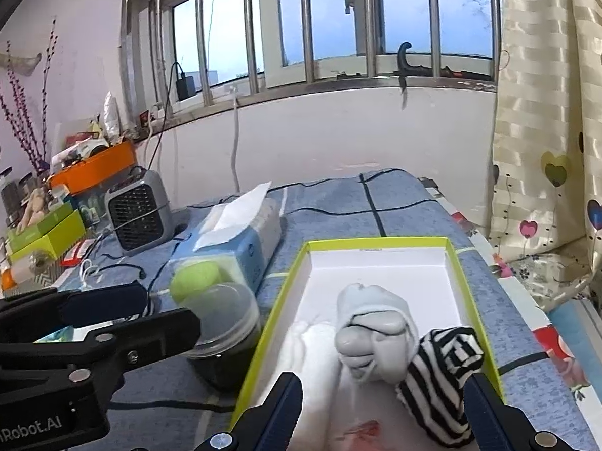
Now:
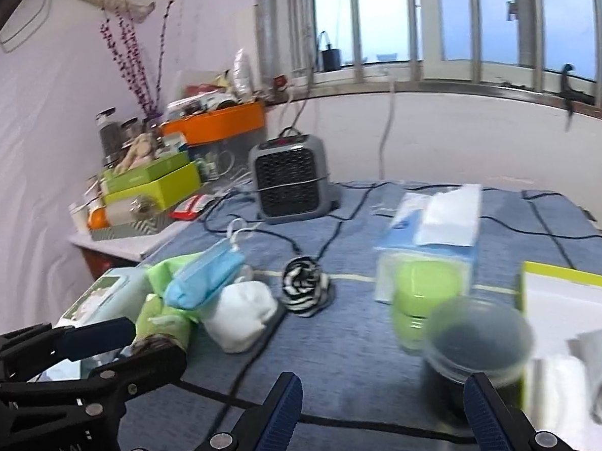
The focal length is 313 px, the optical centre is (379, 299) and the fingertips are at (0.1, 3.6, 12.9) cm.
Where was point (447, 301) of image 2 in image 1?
[196, 293]
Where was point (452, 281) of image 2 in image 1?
[210, 275]
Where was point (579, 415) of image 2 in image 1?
[315, 377]
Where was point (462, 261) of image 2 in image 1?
[227, 256]
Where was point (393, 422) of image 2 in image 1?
[173, 399]
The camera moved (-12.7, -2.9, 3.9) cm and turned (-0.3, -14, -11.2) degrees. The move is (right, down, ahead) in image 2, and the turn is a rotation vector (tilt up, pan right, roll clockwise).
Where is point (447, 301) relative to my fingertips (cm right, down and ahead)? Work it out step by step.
In image 1: (196, 293)
Lens distortion: too large to triangulate
Estimated depth ≈ 19.9 cm
Right of the camera = (x − centre x) × depth / focal length = (447 − 379) × 19.9 / 313 = 4.3 cm
Down from the camera = (y − centre y) × depth / focal length = (301 − 299) × 19.9 / 313 = 0.1 cm
Offset = (right, down, depth) − fingertips = (4.3, 0.1, 19.9) − (0.1, 3.6, 12.9) = (4.2, -3.5, 7.0) cm
If I closed now, would that point be between the fingertips? no
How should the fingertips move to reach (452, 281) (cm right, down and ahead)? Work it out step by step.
In image 1: (210, 275)
Lens distortion: too large to triangulate
Estimated depth ≈ 21.7 cm
Right of the camera = (x − centre x) × depth / focal length = (452 − 379) × 21.7 / 313 = 5.1 cm
Down from the camera = (y − centre y) × depth / focal length = (281 − 299) × 21.7 / 313 = -1.2 cm
Offset = (right, down, depth) − fingertips = (5.1, -1.2, 21.7) − (0.1, 3.6, 12.9) = (5.0, -4.8, 8.8) cm
If I closed now, would that point be between the fingertips? no
